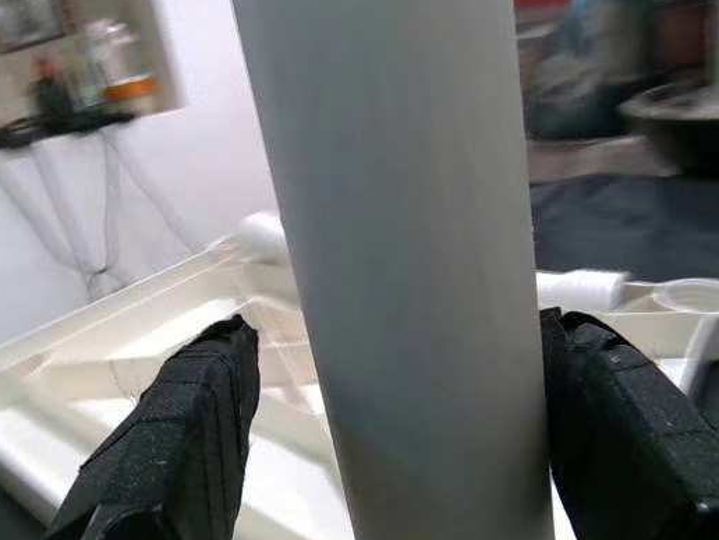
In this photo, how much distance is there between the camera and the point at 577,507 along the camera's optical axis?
80mm

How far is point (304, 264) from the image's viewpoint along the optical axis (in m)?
0.082

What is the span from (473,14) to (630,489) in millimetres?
60

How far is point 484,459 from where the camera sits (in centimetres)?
8.0

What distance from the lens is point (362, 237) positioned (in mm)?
74

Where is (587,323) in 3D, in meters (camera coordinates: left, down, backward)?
(-0.036, 0.008, -0.090)

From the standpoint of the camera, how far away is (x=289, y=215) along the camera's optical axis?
0.082 meters

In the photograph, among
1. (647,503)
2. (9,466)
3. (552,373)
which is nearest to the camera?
(647,503)

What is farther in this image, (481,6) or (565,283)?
(565,283)

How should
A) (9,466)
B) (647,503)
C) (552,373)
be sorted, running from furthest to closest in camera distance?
1. (9,466)
2. (552,373)
3. (647,503)

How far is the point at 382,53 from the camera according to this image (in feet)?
0.222

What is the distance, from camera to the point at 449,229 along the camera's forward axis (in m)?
0.073

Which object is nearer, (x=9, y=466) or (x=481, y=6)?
(x=481, y=6)

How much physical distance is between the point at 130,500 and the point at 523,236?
0.193 feet

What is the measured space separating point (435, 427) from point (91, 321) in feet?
1.502

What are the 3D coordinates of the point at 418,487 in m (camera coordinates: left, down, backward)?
(-0.009, 0.032, -0.081)

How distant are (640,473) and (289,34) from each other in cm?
6.7

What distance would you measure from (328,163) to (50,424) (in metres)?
0.345

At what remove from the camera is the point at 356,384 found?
0.265ft

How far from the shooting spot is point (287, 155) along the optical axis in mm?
77

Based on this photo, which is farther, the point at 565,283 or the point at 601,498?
the point at 565,283

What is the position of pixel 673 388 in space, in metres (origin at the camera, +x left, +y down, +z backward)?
(-0.040, 0.015, -0.072)
